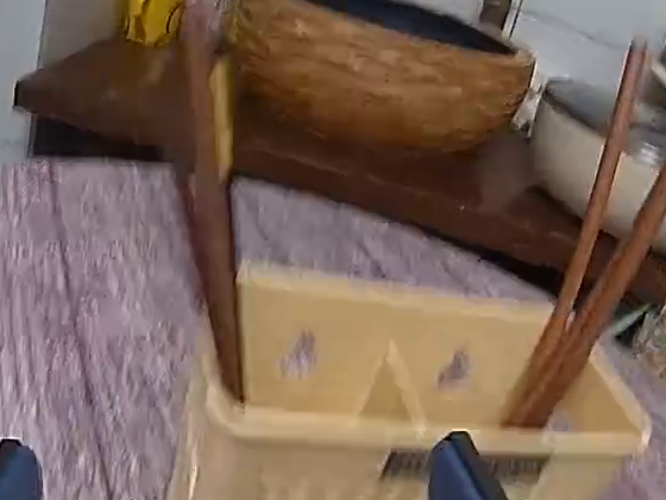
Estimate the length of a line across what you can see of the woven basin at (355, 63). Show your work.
Physical span ≈ 34.5 cm
Opposite edges: (237, 31), (516, 111)
Apparent span = √((516 − 237)² + (111 − 31)²) = 290 px
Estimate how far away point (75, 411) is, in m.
0.377
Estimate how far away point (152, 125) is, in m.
0.792
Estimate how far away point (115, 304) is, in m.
0.469
